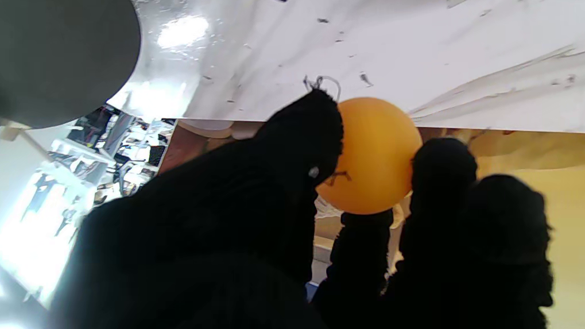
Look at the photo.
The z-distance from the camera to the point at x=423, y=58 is 12 in.
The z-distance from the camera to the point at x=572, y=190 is 14 in.
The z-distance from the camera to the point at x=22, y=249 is 134 in.
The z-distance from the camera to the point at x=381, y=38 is 12 in.
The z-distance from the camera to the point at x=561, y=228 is 13 in.
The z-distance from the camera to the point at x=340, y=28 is 13 in.
